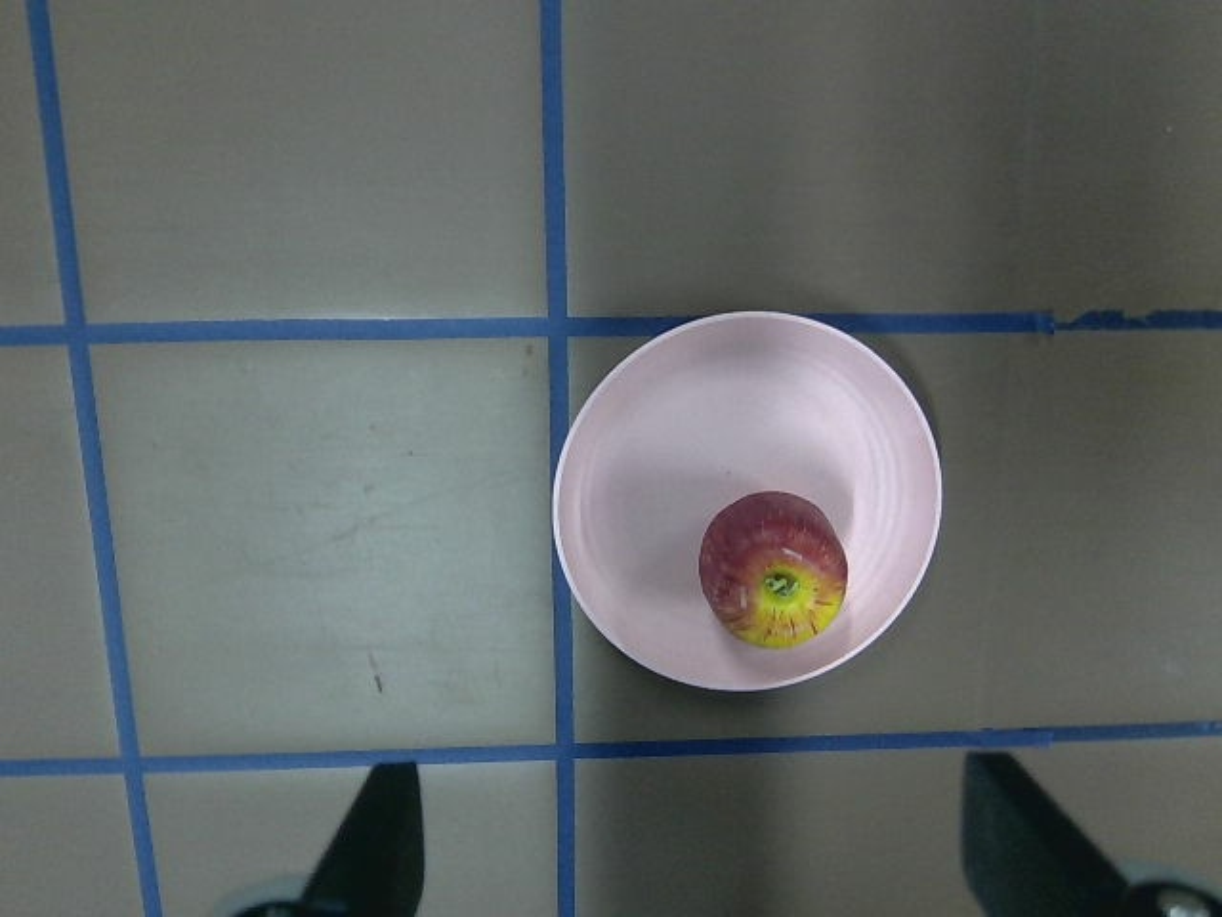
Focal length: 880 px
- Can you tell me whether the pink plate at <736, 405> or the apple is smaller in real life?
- the apple
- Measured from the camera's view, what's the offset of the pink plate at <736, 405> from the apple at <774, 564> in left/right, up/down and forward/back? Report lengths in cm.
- left 1.1 centimeters, up 7.7 centimeters, forward 5.2 centimeters
